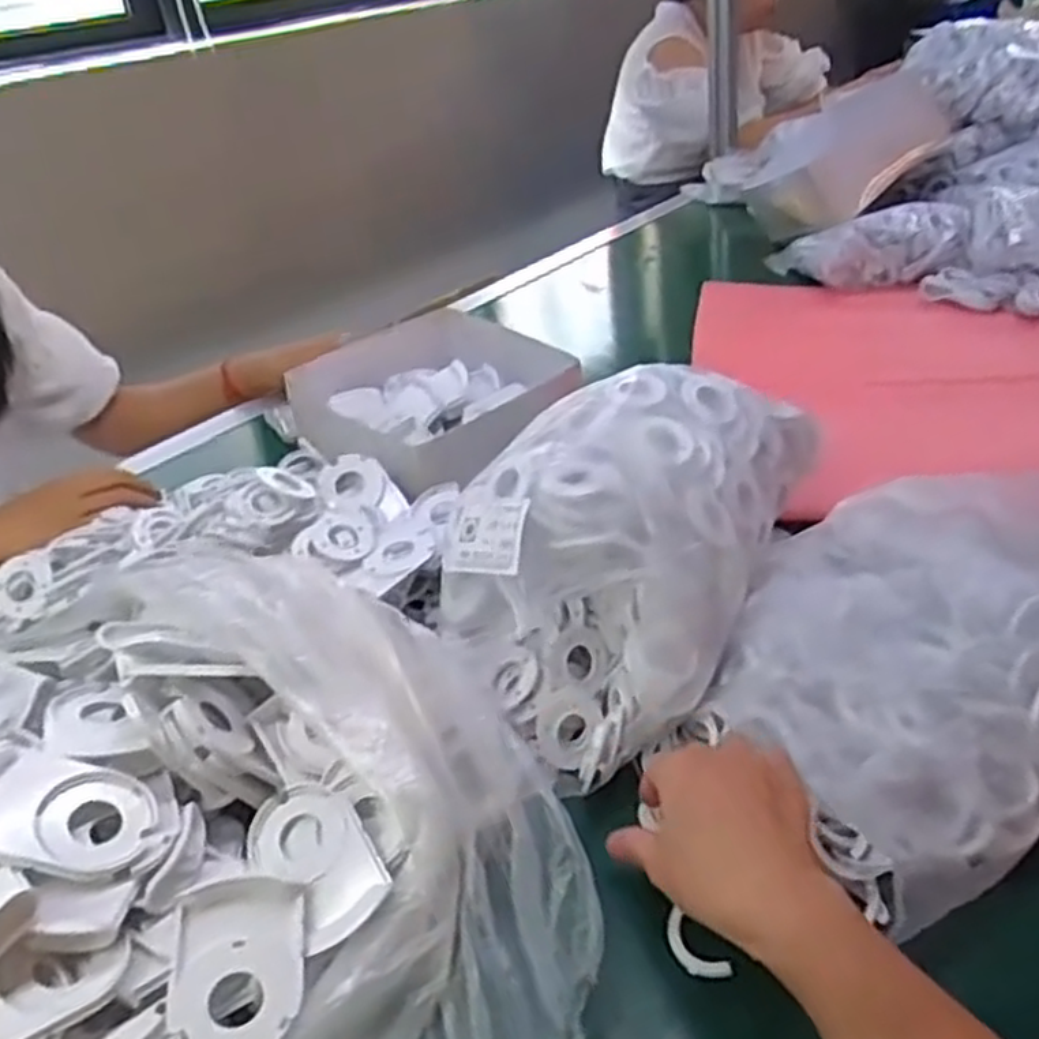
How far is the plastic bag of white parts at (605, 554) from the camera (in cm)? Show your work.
Endpoints: (749, 388), (564, 793)
Real span ≈ 31.5 cm
Span in pixels = √((749 − 564)² + (793 − 388)²) = 445 px
Focal length ≈ 930 px
Depth = focal length × real span / span in pixels = 930 × 31.5 / 445 = 65.8 cm
